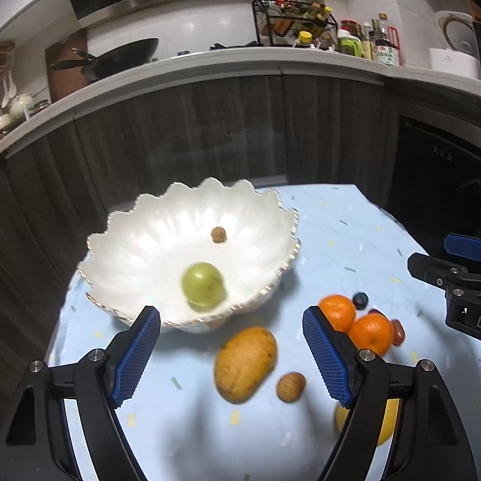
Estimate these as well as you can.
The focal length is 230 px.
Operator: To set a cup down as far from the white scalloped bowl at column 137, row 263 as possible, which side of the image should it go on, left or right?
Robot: right
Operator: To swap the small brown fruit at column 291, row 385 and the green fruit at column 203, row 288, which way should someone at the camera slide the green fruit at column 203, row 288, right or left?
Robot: right
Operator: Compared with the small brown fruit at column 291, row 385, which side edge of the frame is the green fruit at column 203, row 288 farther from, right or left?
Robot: right
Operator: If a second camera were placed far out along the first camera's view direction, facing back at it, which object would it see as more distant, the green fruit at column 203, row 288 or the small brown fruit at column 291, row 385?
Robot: the small brown fruit
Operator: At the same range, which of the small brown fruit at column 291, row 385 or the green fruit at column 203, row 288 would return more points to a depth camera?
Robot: the green fruit
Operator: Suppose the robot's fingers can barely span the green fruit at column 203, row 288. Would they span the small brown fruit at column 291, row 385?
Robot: yes
